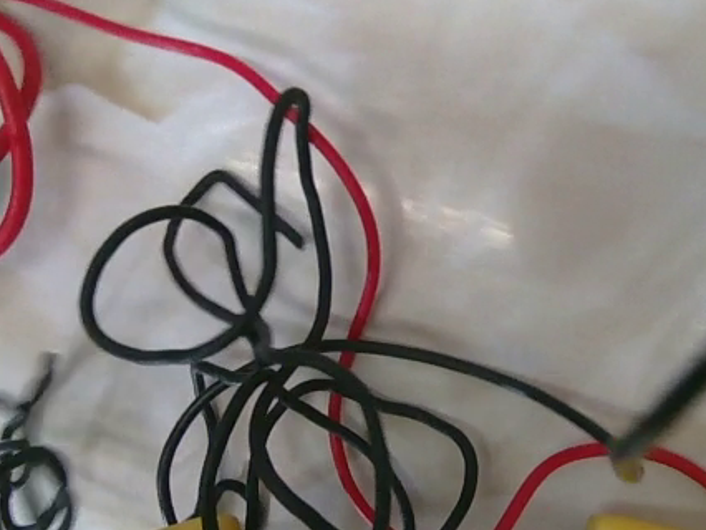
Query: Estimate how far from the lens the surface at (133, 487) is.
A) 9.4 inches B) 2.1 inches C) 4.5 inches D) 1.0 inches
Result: C
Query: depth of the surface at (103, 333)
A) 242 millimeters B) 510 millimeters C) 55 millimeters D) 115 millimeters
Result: D
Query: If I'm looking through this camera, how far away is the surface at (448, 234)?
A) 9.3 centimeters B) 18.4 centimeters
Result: A
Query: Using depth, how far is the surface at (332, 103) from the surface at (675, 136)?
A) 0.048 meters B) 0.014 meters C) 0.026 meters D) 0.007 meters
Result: A
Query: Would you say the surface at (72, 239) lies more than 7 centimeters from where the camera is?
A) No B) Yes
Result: B
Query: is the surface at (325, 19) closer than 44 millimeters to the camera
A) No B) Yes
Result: A
